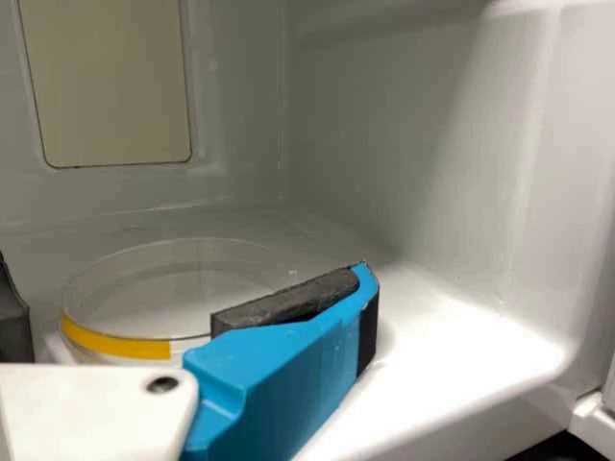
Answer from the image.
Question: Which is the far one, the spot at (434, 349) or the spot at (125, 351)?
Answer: The spot at (434, 349)

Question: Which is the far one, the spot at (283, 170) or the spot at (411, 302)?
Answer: The spot at (283, 170)

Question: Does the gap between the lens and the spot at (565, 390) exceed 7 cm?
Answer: Yes

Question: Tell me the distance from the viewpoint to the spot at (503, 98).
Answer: 17.8 cm

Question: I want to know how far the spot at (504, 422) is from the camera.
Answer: 15.7 cm

